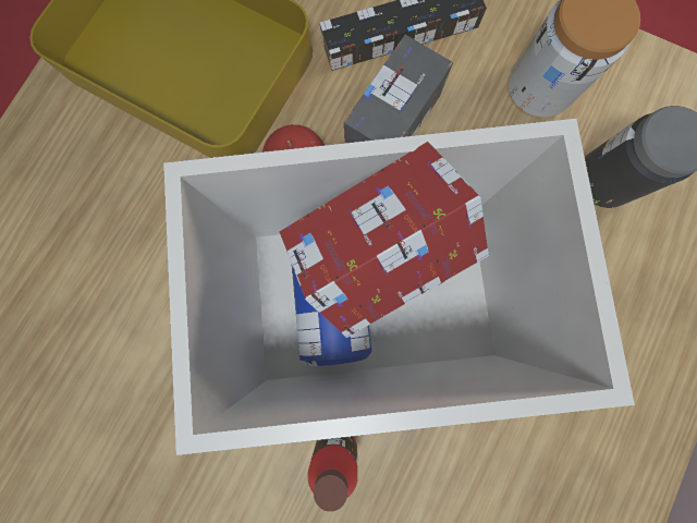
### the bin at (183, 62) vs the jar at (572, 52), which is further away
(a) the bin
(b) the jar
(a) the bin

### Looking at this photo, is the surface at (285, 306) or the bottle at (333, 472) farther from where the picture was taken?
(a) the bottle at (333, 472)
(b) the surface at (285, 306)
(b) the surface at (285, 306)

### Give me the direct distance from the box at (391, 24) to the bottle at (333, 472).
(a) 20.9 cm
(b) 32.9 cm
(c) 81.8 cm
(d) 51.9 cm
(d) 51.9 cm

### Work out how far the surface at (94, 136) is from the camera's viewpoint.
(a) 51.8 cm
(b) 35.0 cm
(a) 51.8 cm

### What's the depth to the surface at (4, 448)?
(a) 46.4 cm
(b) 18.9 cm
(c) 29.6 cm
(a) 46.4 cm

